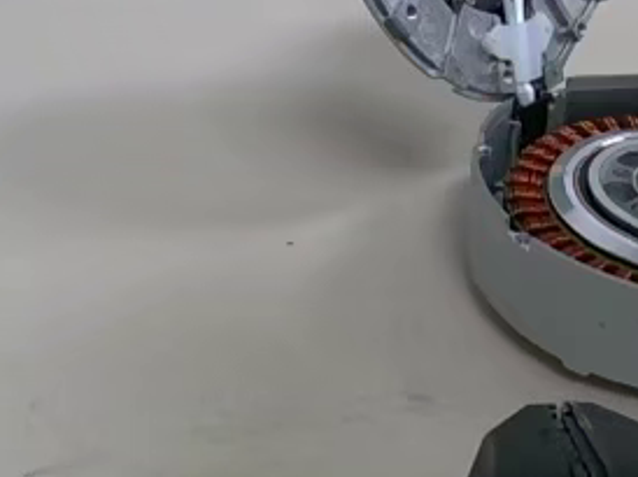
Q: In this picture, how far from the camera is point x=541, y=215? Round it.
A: The camera is 19 centimeters from point x=541, y=215.
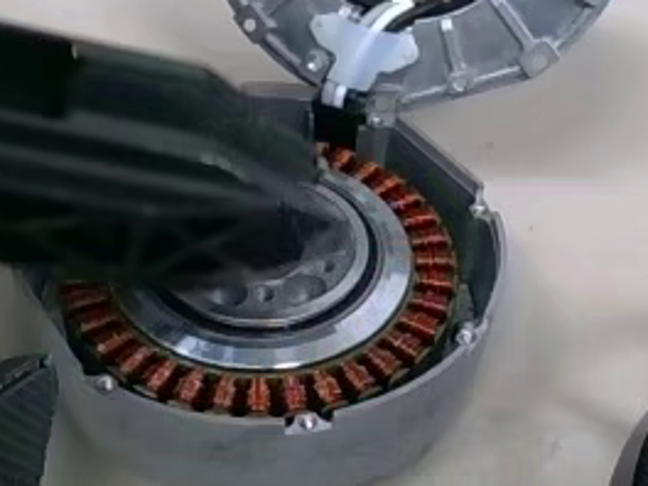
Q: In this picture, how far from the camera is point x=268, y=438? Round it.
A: The camera is 15 centimeters from point x=268, y=438.
